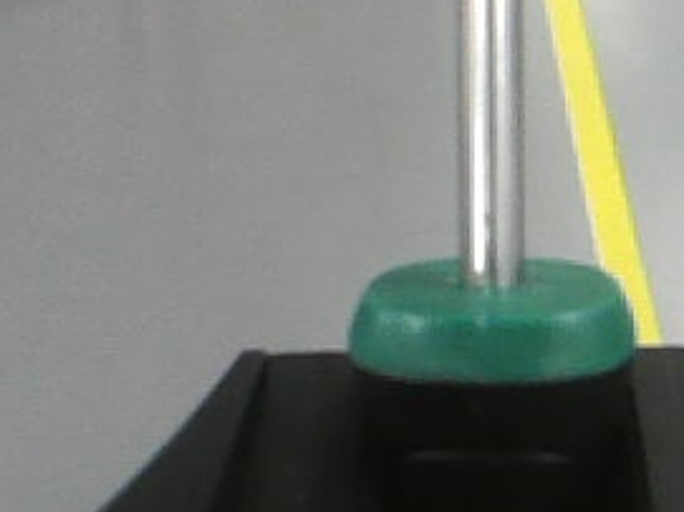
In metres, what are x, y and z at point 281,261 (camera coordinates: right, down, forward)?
(-0.073, 0.005, 1.570)

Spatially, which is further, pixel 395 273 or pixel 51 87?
pixel 51 87

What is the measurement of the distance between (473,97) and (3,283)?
1.508m

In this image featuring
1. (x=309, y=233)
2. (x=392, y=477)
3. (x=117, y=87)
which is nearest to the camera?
(x=392, y=477)

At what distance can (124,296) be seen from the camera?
1544 millimetres

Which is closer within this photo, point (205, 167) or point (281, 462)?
point (281, 462)

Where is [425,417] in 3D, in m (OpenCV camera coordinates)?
(0.007, 0.013, 0.103)

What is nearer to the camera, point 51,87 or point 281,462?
point 281,462

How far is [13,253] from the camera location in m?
1.599

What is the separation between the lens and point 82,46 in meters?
1.854

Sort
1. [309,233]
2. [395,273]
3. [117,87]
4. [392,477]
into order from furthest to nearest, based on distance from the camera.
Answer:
[117,87]
[309,233]
[395,273]
[392,477]

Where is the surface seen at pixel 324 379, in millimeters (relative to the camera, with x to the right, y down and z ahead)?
(-1, 11, 111)

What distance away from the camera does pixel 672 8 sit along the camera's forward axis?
1.873 meters

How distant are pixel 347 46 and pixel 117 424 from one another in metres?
0.682

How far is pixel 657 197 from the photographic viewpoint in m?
1.611

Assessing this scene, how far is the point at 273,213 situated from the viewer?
1622 mm

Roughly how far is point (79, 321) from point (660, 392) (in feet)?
4.790

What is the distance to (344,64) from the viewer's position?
180.8cm

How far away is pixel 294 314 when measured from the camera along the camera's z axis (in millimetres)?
1514

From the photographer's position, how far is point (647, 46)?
1.814 m

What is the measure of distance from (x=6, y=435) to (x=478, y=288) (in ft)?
4.503

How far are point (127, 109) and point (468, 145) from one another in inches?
66.35

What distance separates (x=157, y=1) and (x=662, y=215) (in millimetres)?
843
